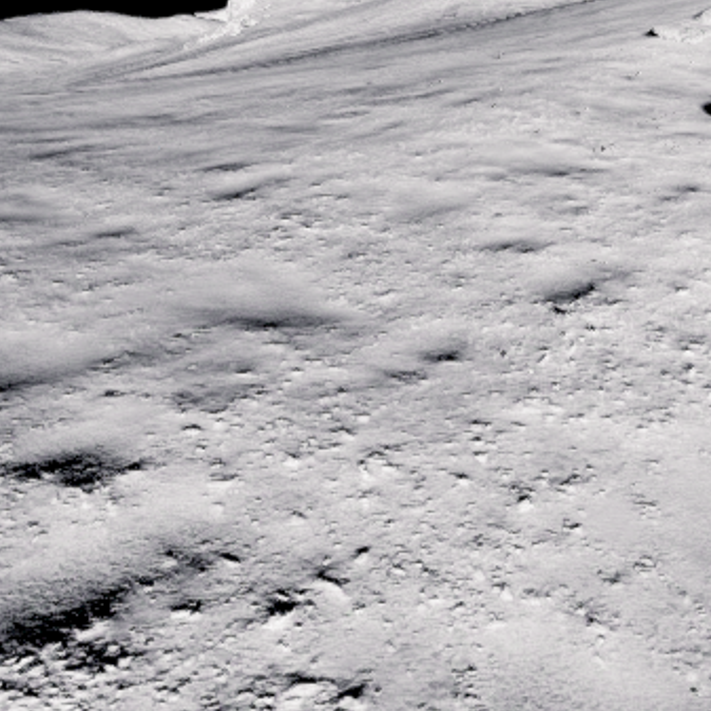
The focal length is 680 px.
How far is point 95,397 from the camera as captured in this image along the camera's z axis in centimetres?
434

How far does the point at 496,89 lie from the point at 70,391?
27.8ft

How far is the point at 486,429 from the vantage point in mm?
3796

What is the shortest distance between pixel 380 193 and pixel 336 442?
433 centimetres

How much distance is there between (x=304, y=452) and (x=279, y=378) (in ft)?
2.78

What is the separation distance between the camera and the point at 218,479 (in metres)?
3.52

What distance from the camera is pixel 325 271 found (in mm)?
6068

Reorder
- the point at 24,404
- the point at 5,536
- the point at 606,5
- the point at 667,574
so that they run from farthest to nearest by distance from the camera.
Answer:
the point at 606,5 > the point at 24,404 > the point at 5,536 > the point at 667,574

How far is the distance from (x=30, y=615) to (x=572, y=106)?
923 cm

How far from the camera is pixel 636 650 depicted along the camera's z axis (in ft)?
8.00

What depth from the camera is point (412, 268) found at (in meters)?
5.94

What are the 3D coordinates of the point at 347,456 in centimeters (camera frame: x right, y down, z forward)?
(-3, 56, 363)

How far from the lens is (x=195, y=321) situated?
530 cm

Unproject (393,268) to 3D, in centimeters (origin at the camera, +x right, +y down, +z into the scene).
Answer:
(36, -69, 598)

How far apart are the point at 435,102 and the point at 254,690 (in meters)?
9.68

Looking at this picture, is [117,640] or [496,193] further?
[496,193]

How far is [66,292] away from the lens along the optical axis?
5.93m

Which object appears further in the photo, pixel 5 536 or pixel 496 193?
pixel 496 193

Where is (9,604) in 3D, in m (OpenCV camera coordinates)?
(-1.40, 1.04, 2.88)

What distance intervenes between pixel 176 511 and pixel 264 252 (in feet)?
11.9

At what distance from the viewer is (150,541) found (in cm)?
315

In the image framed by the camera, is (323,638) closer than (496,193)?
Yes

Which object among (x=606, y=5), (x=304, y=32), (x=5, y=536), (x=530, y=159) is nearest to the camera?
(x=5, y=536)
